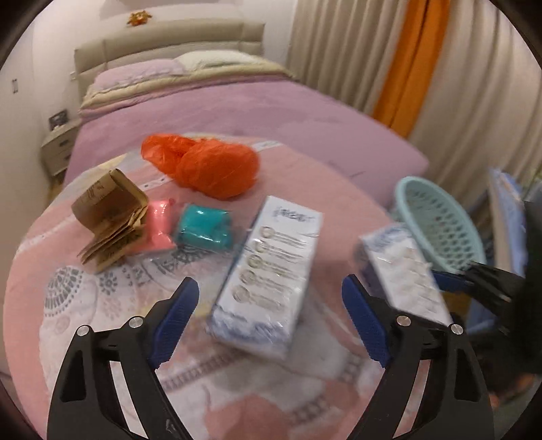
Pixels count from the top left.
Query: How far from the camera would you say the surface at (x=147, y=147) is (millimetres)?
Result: roughly 191 millimetres
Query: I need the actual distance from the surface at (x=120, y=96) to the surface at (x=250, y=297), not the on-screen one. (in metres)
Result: roughly 1.456 metres
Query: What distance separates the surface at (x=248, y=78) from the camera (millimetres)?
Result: roughly 1349 millimetres
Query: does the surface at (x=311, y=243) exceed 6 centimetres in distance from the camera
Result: yes
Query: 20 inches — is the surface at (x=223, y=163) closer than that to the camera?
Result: yes
